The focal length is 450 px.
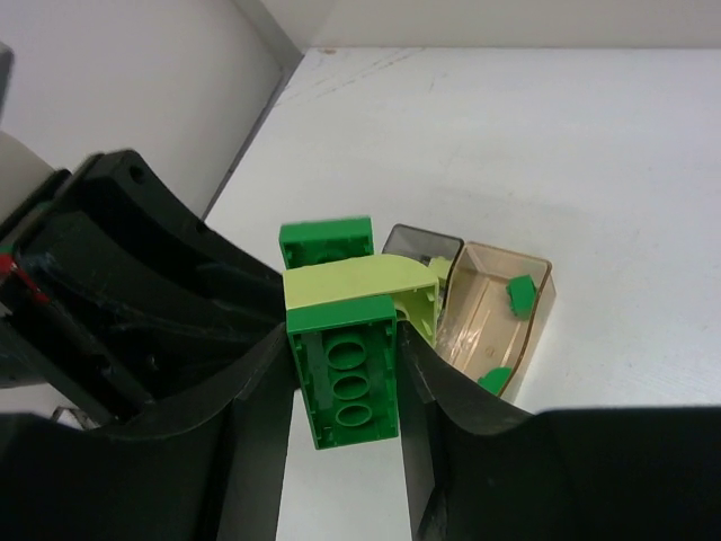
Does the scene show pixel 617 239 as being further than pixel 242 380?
Yes

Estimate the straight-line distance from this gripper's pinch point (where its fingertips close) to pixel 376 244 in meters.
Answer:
0.394

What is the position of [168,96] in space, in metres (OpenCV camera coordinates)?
(-0.312, -0.285, 0.710)

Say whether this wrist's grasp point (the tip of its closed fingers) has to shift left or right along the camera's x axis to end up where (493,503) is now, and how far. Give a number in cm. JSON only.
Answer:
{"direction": "right", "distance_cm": 2.0}

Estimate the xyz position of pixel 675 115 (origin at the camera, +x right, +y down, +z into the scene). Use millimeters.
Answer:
(301, -152, 424)

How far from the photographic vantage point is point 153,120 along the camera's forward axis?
0.704 metres

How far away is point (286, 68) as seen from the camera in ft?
2.827

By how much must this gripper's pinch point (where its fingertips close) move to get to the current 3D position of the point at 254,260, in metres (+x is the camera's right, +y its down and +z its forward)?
(-0.041, -0.025, 0.040)

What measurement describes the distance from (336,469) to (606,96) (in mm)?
480

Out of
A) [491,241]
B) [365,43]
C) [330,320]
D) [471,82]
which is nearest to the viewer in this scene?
[330,320]

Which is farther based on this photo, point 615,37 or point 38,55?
point 38,55

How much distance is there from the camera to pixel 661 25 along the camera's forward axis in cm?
43.2

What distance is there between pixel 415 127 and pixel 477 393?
0.541m

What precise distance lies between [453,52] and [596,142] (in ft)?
0.826

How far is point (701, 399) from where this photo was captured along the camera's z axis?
33.2 cm

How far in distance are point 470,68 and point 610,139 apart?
0.702ft

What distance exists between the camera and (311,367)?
0.139 meters

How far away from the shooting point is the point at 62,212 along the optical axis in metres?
0.144

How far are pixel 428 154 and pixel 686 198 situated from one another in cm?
27.4

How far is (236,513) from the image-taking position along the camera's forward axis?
0.074 meters

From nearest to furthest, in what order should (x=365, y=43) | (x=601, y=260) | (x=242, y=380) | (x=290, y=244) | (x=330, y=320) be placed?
(x=242, y=380) → (x=330, y=320) → (x=290, y=244) → (x=601, y=260) → (x=365, y=43)

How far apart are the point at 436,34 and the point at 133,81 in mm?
451

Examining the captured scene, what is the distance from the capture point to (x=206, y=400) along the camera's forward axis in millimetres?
83

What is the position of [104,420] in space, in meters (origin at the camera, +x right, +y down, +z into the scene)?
(-0.098, 0.056, 0.167)

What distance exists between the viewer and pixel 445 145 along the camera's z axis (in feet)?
1.788

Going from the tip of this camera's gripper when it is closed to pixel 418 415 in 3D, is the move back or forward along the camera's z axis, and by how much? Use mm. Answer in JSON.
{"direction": "back", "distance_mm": 64}

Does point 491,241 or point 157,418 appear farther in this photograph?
point 491,241
